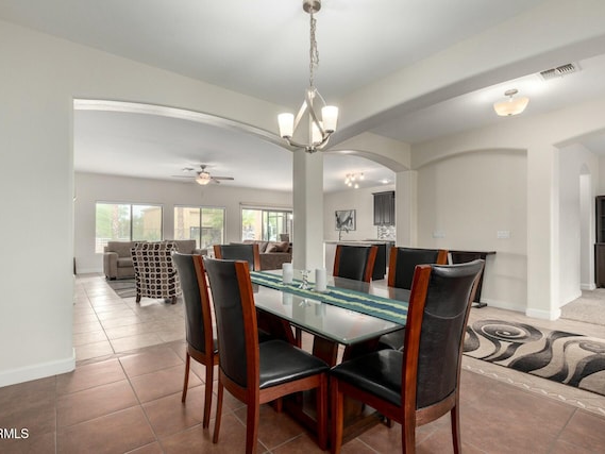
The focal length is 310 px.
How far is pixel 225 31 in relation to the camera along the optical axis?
2.36m

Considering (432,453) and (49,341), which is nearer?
(432,453)

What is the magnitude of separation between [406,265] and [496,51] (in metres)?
1.73

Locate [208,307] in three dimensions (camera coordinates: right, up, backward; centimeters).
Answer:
(-53, -46, -173)

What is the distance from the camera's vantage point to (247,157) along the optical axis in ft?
20.8

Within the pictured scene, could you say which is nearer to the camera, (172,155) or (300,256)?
(300,256)

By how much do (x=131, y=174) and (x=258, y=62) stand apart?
6.65 metres

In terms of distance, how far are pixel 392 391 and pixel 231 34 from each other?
8.60ft

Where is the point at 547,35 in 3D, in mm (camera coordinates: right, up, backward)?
(1643, 1288, -2129)

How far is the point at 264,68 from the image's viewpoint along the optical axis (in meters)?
2.90

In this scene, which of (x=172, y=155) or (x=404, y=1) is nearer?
(x=404, y=1)

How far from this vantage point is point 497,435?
1.76 meters

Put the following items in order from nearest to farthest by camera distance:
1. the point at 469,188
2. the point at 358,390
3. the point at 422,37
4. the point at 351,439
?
the point at 358,390 → the point at 351,439 → the point at 422,37 → the point at 469,188

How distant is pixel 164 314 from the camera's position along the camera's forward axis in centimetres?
414

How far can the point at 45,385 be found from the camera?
7.22 ft

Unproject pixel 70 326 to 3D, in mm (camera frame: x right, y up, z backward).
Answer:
(-1884, -812, -2452)

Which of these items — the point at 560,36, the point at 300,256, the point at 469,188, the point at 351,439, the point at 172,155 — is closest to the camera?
the point at 351,439

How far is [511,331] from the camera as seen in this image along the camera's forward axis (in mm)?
3529

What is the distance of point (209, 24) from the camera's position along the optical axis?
2.28 m

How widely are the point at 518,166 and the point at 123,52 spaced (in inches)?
196

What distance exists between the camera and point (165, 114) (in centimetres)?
313

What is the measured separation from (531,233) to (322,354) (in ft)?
12.3

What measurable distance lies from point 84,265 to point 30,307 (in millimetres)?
6570
